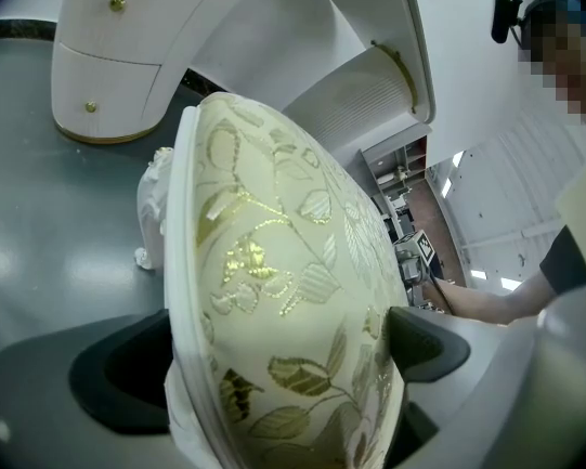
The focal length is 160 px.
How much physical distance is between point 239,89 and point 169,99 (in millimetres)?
483

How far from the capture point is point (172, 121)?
468 millimetres

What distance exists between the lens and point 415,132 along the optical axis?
1039 mm

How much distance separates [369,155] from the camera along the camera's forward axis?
4.175ft

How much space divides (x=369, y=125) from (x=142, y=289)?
86.3cm

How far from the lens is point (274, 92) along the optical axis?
725mm

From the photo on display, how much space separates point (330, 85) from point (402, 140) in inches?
40.93

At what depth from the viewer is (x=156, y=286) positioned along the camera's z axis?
280 mm

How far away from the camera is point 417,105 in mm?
433

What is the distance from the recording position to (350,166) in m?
1.410

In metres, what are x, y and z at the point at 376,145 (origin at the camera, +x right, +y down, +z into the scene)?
(0.728, -0.771, 1.237)

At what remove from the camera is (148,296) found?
0.857 ft

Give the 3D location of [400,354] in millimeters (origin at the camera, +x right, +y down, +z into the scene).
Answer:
(68, 76, 79)

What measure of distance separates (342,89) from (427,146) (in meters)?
1.312

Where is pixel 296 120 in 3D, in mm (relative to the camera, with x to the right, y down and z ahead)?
(15, -446, 565)

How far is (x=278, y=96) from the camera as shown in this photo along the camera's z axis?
2.476 feet
